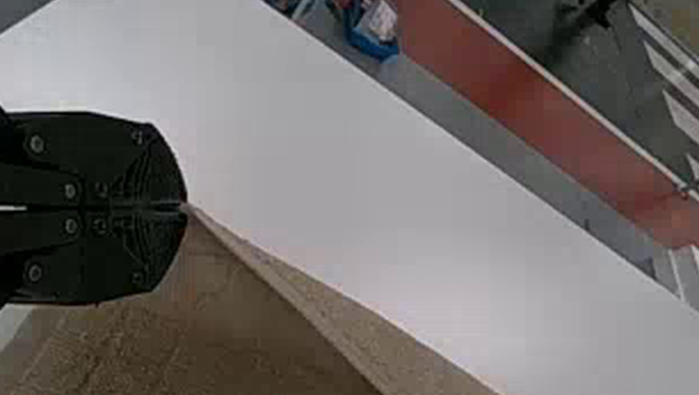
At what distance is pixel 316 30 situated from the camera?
1.98 meters

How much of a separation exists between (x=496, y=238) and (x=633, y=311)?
0.21 m

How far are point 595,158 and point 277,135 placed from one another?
2866mm

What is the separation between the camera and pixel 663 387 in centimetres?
50.7

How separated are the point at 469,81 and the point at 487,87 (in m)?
0.13

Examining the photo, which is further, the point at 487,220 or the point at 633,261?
the point at 633,261

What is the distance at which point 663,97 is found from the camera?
430.1 centimetres

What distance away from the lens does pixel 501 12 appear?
130.04 inches

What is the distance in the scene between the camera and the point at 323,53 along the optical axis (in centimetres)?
49.4

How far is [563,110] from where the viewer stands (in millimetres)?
2975

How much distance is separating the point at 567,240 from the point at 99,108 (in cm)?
48.4

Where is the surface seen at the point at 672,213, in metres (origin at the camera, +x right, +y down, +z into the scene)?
(1.998, 0.099, 3.021)

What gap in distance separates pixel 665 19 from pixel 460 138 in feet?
13.47

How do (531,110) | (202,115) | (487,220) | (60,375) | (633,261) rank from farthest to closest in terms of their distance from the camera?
(531,110)
(633,261)
(487,220)
(202,115)
(60,375)

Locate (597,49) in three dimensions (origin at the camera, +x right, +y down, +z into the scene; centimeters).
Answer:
(201.9, -121.0, 401.9)

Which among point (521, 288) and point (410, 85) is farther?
point (410, 85)

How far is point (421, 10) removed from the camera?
8.675ft

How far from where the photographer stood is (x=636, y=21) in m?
5.14

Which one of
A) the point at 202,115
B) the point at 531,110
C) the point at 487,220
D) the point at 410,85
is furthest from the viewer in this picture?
the point at 531,110

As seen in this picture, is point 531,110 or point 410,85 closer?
point 410,85

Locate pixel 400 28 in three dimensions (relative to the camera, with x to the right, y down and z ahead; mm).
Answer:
(250, -820, 2414)

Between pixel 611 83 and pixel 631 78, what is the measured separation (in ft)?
1.62

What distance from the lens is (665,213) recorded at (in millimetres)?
2964
